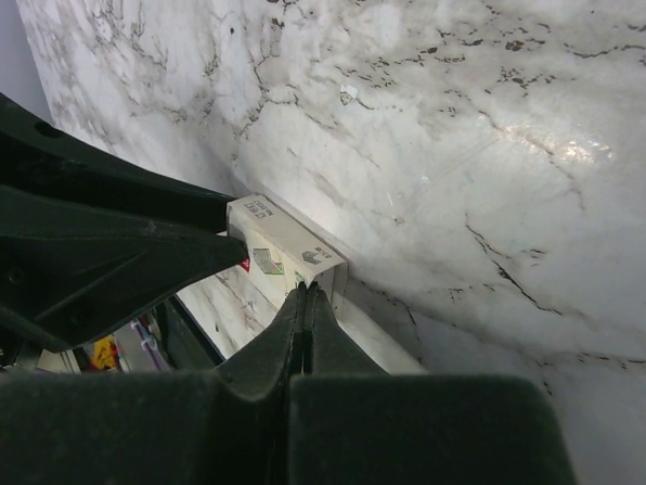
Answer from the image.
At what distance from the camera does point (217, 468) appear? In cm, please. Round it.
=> 4cm from the camera.
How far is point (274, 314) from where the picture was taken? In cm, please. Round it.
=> Looks like 21cm.
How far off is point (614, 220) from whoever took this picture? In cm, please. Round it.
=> Roughly 8cm.
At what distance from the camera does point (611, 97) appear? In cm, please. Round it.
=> 7cm or so.
